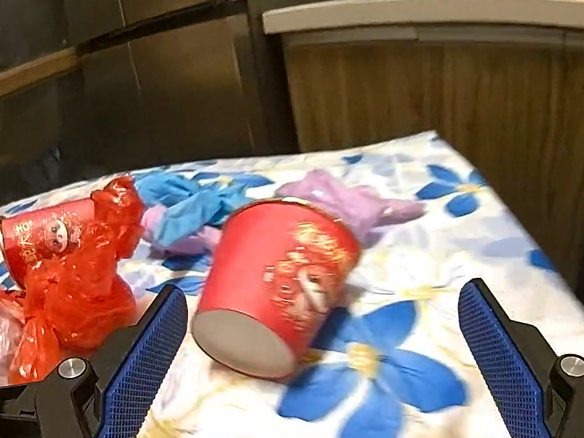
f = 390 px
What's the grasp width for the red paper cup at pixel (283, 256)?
about 0.063 metres
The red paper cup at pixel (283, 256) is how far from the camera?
about 0.185 metres
